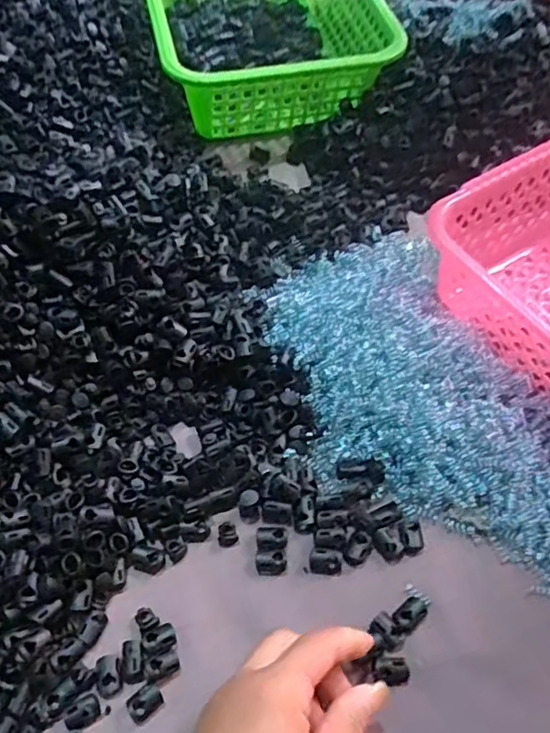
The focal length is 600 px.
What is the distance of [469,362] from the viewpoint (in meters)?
0.435

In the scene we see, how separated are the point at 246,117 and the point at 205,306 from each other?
25.1 centimetres

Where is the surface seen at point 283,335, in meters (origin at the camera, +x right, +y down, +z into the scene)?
(0.005, -0.021, 0.451)

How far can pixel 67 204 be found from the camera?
1.356 ft

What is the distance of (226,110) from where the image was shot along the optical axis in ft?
1.948

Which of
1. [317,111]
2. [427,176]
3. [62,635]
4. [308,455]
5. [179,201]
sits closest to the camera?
[62,635]

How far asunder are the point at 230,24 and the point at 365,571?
1.986ft

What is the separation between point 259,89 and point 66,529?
44.0 cm

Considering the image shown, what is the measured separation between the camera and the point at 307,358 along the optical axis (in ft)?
1.413

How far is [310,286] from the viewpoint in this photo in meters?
0.476

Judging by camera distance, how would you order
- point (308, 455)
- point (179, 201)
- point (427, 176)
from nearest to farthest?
point (308, 455)
point (179, 201)
point (427, 176)

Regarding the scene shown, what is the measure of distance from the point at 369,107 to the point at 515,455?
14.07 inches

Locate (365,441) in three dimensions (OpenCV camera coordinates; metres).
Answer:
(0.061, 0.052, 0.406)

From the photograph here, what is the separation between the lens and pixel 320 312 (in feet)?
1.484

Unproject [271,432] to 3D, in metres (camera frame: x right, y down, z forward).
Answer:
(-0.003, 0.047, 0.411)

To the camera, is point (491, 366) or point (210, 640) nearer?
point (210, 640)

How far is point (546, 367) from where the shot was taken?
425 mm

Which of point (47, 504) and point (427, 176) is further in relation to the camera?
point (427, 176)

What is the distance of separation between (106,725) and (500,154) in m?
0.560

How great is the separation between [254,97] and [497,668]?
0.514 metres

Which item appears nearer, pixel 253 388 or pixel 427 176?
pixel 253 388

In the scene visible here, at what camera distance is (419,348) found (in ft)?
1.413

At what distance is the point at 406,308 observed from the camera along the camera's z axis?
457mm
